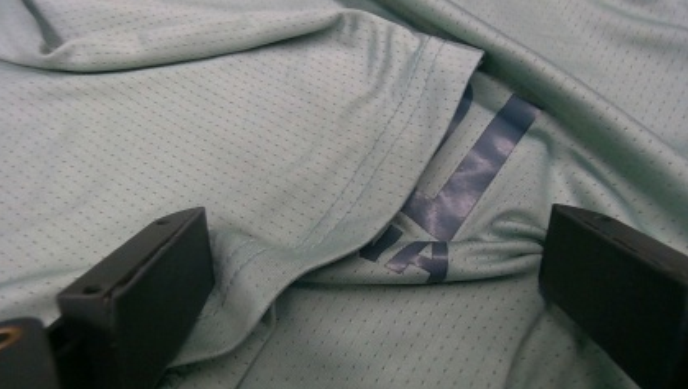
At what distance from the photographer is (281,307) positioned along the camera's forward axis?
8.8cm

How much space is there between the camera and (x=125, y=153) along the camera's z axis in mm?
107

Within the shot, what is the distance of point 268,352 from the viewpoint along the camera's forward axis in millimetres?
85

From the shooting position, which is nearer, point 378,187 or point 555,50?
point 378,187

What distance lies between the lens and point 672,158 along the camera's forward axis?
91 mm

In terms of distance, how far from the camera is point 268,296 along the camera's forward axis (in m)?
0.078

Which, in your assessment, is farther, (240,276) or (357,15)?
(357,15)

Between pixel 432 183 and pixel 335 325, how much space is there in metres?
0.046

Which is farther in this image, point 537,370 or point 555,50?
point 555,50

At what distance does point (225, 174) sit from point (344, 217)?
0.044 m

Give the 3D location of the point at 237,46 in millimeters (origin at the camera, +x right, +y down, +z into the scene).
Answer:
(-39, -55, 131)

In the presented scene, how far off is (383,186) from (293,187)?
0.081 feet

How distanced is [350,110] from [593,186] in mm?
75

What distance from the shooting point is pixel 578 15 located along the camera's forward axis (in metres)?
0.139

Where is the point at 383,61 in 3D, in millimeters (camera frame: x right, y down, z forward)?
(14, -48, 129)

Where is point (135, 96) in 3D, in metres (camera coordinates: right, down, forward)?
(-0.074, -0.035, 0.125)

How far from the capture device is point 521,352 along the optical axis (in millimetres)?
84

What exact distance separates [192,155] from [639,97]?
0.506ft

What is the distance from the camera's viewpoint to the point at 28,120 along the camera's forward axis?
121 millimetres

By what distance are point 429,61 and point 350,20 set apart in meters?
0.035

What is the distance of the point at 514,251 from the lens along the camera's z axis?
9.1 cm
